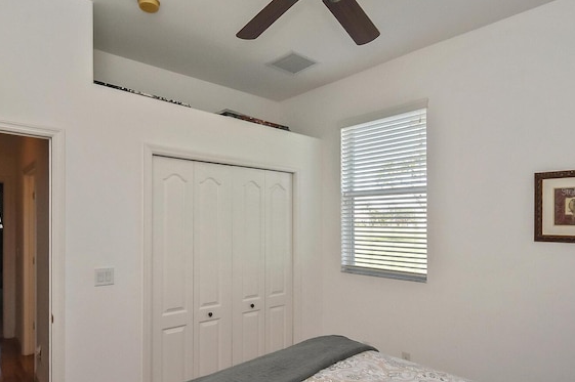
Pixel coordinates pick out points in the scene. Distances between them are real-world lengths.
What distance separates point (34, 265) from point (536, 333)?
4398mm

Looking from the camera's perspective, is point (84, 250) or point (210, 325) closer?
point (84, 250)

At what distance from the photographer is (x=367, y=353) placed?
2013 mm

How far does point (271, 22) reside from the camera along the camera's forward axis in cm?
179

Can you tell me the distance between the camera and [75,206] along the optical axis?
2053mm

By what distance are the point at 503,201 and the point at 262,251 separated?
1.89m

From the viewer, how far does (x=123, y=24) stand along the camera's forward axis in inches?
95.5

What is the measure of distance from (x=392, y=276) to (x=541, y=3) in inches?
83.4

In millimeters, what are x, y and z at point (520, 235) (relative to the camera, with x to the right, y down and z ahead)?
(1497, 285, 2367)

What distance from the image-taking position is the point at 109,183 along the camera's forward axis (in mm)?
2201

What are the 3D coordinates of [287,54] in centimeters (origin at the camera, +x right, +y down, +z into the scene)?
(0, -109, 287)

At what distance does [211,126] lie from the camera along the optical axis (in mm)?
2791

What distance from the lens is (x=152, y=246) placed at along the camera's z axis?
2.47 m

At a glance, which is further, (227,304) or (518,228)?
(227,304)

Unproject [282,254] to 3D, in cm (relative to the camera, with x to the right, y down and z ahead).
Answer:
(-5, 60, 337)

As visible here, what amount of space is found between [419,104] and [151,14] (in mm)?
2055

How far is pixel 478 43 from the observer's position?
258 centimetres

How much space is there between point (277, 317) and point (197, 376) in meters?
0.88

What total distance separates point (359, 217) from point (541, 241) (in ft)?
4.45

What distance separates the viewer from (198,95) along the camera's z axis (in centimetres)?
339

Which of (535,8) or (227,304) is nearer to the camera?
(535,8)
